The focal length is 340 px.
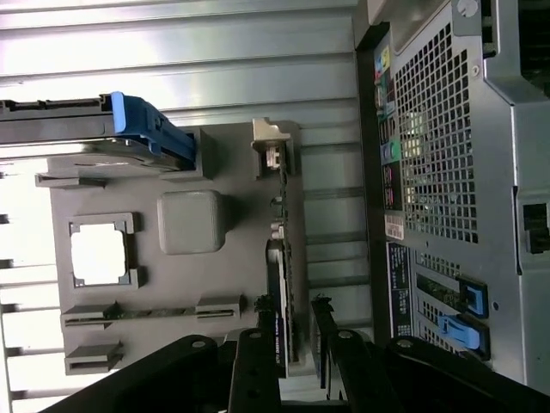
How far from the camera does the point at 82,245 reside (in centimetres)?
27.5

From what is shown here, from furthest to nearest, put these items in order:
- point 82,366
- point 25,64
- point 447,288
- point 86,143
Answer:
point 25,64
point 82,366
point 447,288
point 86,143

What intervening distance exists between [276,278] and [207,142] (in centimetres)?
12.6

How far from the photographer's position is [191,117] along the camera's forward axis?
29.5 cm

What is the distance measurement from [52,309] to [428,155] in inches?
13.19

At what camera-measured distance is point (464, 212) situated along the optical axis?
0.170 metres

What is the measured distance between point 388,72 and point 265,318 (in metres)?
0.210

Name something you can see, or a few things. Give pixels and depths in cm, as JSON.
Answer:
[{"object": "gpu", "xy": [281, 288], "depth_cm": 22.0}]

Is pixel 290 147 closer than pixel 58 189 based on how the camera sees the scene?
Yes

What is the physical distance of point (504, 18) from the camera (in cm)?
14.5

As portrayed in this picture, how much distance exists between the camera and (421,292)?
271 mm

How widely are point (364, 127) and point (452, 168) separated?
11.6 cm

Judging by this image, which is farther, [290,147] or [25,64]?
[25,64]

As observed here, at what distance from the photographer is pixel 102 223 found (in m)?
0.278

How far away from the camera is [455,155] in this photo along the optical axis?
175mm

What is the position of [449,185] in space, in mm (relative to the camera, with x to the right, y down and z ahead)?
(95, -14, 182)

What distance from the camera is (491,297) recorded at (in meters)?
0.152

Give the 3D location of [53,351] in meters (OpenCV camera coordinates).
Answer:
(-0.202, 0.129, 0.306)
